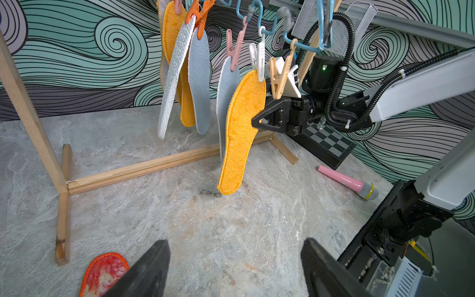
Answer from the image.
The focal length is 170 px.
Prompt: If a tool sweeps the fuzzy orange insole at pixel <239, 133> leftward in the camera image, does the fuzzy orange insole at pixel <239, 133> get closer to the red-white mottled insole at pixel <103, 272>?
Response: yes

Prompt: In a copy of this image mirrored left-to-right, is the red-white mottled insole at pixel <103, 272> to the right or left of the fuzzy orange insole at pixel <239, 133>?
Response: right

